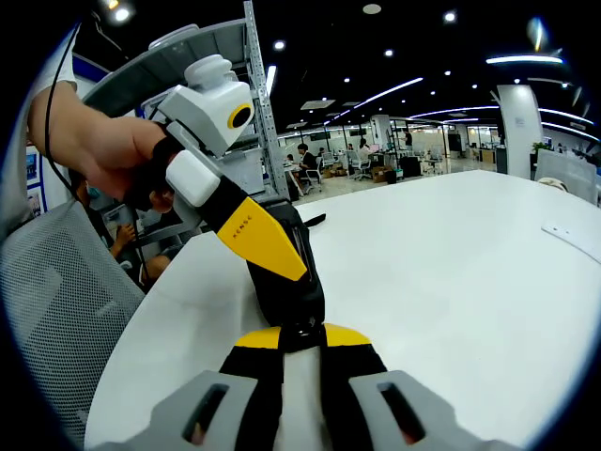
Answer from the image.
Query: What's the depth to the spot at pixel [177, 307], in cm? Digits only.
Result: 18
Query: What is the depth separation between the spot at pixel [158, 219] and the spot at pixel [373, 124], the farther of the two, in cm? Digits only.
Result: 381
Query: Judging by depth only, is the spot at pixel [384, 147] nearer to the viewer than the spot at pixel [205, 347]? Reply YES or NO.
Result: NO
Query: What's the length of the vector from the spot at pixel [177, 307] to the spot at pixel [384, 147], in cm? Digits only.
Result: 571
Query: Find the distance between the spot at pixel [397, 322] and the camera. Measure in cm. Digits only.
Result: 12
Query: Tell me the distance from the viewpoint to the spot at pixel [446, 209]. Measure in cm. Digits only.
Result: 28
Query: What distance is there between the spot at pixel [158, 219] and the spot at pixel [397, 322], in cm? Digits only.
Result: 139
